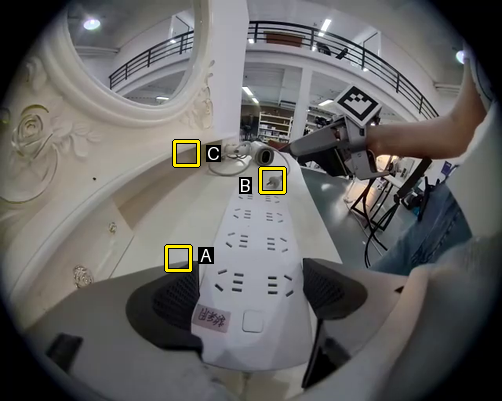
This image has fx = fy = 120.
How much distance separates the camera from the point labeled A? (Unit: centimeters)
11.9

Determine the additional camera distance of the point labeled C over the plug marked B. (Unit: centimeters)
8.3

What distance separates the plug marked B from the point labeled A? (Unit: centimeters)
23.6

